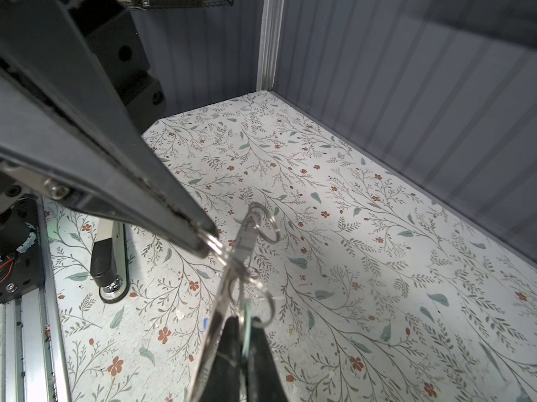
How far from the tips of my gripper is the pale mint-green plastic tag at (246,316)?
about 1.0 centimeters
